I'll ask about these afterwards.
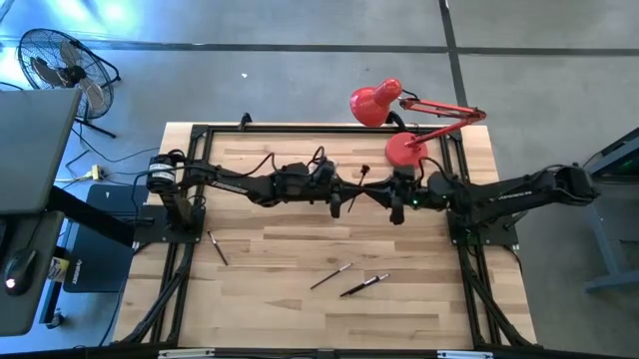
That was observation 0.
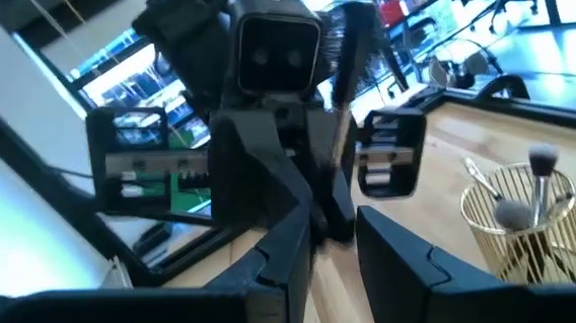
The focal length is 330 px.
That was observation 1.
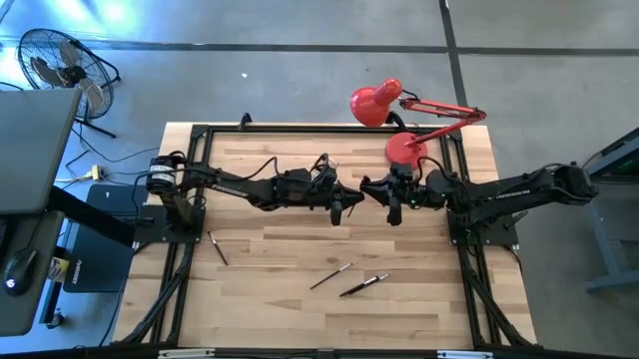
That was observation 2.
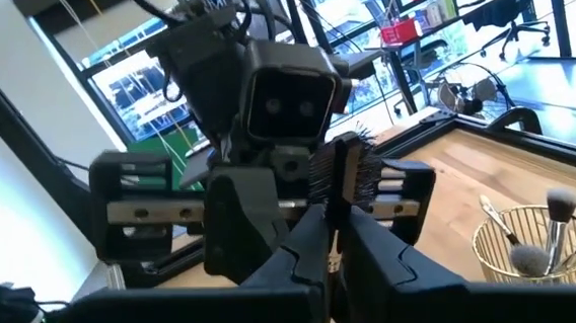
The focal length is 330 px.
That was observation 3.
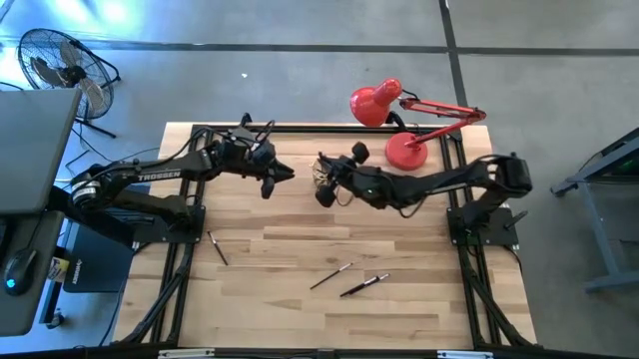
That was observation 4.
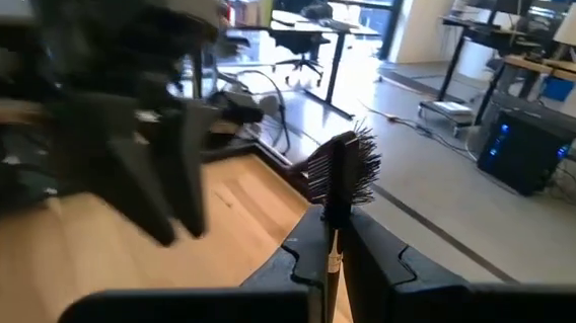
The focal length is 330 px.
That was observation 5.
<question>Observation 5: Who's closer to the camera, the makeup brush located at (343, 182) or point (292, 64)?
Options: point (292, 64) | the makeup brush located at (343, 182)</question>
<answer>the makeup brush located at (343, 182)</answer>
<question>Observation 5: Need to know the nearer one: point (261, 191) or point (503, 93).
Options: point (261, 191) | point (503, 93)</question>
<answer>point (261, 191)</answer>
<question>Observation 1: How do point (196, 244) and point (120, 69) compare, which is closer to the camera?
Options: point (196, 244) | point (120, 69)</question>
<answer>point (196, 244)</answer>
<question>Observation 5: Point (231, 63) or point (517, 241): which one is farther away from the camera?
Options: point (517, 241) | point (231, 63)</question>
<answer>point (231, 63)</answer>
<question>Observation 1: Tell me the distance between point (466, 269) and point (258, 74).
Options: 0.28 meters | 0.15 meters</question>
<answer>0.15 meters</answer>
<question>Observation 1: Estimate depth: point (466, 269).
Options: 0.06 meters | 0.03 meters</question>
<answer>0.06 meters</answer>
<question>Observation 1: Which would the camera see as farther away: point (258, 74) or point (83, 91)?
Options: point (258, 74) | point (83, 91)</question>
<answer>point (83, 91)</answer>
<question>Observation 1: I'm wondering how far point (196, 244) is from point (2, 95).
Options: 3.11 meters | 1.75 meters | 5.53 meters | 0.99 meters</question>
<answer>3.11 meters</answer>
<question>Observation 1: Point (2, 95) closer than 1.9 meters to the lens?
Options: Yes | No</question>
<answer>No</answer>
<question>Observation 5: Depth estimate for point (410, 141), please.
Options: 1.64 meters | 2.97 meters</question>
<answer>2.97 meters</answer>
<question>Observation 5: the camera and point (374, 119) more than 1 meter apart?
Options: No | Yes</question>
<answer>Yes</answer>
